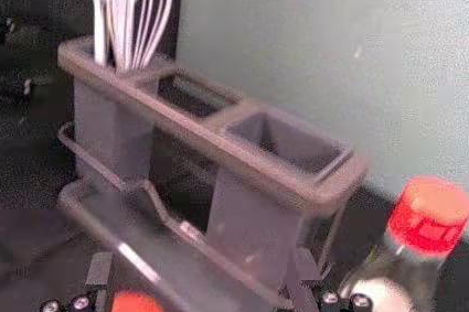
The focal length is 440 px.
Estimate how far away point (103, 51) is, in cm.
34.6
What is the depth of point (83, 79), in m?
0.33
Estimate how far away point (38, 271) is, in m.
0.35
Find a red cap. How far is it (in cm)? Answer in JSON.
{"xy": [430, 216], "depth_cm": 19.4}
